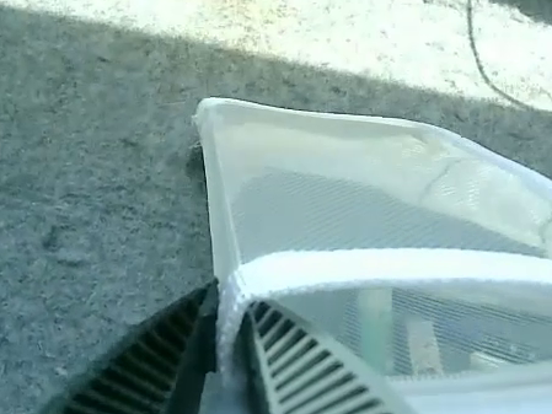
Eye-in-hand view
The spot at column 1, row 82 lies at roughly 31.2 centimetres from the camera.
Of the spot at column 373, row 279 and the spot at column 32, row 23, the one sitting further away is the spot at column 32, row 23.
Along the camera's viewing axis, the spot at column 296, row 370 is 10.2 centimetres out.
